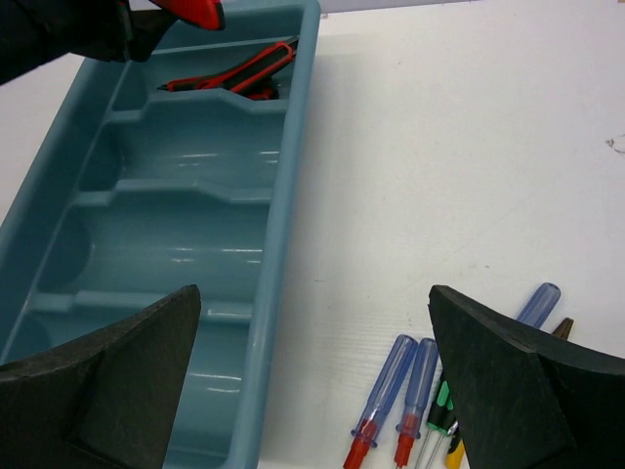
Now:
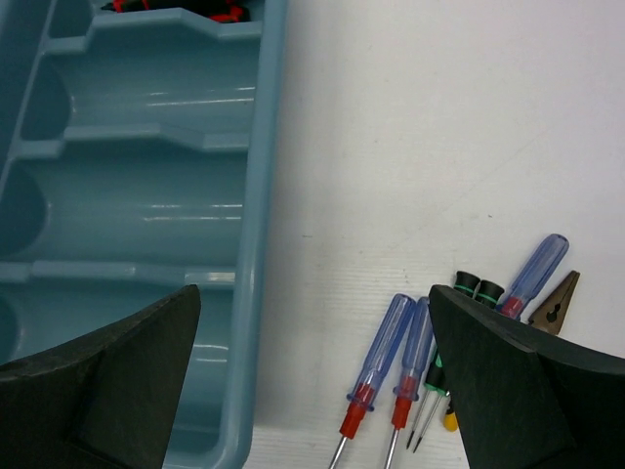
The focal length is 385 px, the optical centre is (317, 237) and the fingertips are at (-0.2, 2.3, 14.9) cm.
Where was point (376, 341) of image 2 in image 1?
[380, 378]
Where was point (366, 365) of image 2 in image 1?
[370, 401]
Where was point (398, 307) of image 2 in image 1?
[402, 345]
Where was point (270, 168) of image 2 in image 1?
[289, 215]
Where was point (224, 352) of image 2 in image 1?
[237, 382]
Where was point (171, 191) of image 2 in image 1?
[200, 236]
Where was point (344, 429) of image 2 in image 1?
[347, 465]
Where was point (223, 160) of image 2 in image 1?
[248, 211]
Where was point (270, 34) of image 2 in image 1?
[294, 107]
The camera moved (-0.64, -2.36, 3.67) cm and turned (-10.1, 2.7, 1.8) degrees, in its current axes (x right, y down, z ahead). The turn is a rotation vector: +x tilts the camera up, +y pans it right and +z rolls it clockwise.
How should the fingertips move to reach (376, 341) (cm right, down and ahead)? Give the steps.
Same point in image 1: (380, 378)
Lens distortion: small
Without the rotation = (380, 378) rotated by (10.1, -2.7, -1.8) degrees = (362, 303)
Shift in y = 303 - 341 = -38 px
Pixels from centre = 303 - 237 = 66 px
Depth = (focal length * move down - pixels from centre * move ahead) / shift = (385 * (-2.36) - 66 * 3.67) / (-38) = (-908.6 - 242.22) / (-38) = -1150.82 / (-38) = 30.3 cm
Right of the camera = (x - centre x) * depth / focal length = (376 - 317) * 30.3 / 385 = 4.6 cm
Down from the camera = (y - centre y) * depth / focal length = (341 - 237) * 30.3 / 385 = 8.2 cm
From the fingertips = (right, down, depth) - fingertips = (4.6, 8.2, 30.3) - (-0.2, 2.3, 14.9) = (4.8, 5.9, 15.4) cm
Would closing now pinch that exact spot? no
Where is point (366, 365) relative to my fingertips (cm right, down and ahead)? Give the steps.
Same point in image 1: (370, 401)
Lens distortion: small
Without the rotation = (370, 401) rotated by (10.1, -2.7, -1.8) degrees = (353, 324)
Shift in y = 324 - 365 = -41 px
Pixels from centre = 324 - 237 = 87 px
Depth = (focal length * move down - pixels from centre * move ahead) / shift = (385 * (-2.36) - 87 * 3.67) / (-41) = (-908.6 - 319.29) / (-41) = -1227.89 / (-41) = 29.9 cm
Right of the camera = (x - centre x) * depth / focal length = (366 - 317) * 29.9 / 385 = 3.8 cm
Down from the camera = (y - centre y) * depth / focal length = (365 - 237) * 29.9 / 385 = 9.9 cm
From the fingertips = (right, down, depth) - fingertips = (3.8, 9.9, 29.9) - (-0.2, 2.3, 14.9) = (4.0, 7.6, 15.0) cm
Would closing now pinch that exact spot? no
